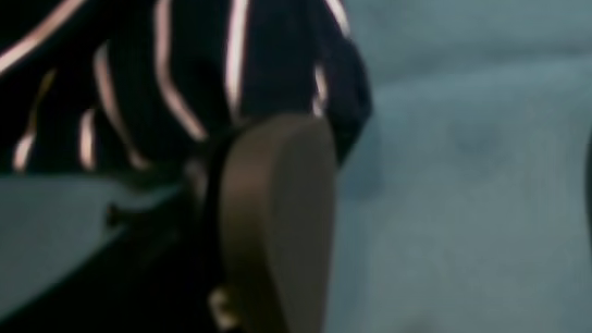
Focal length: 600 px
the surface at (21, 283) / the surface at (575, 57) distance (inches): 9
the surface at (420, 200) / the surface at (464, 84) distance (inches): 2
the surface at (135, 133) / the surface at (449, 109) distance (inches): 4
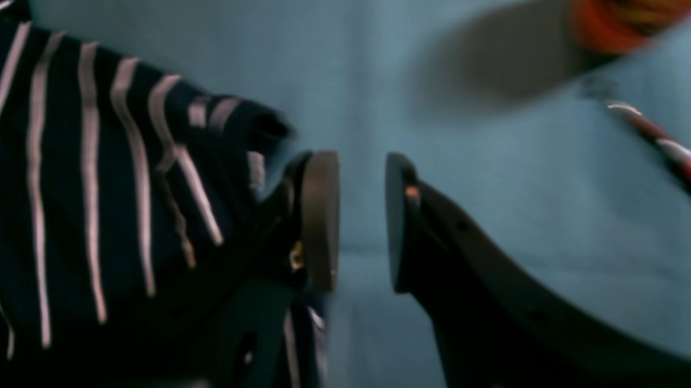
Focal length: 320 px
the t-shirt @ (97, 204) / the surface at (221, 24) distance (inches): 6
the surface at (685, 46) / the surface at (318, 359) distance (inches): 14
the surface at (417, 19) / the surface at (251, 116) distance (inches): 6
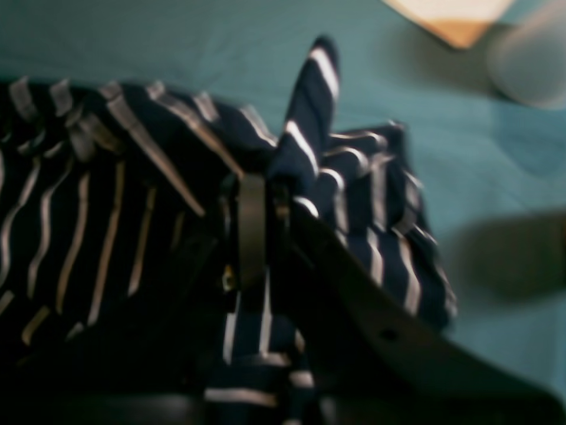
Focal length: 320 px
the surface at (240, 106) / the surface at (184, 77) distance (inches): 2
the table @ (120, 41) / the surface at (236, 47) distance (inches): 4
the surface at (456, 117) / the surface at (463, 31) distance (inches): 4
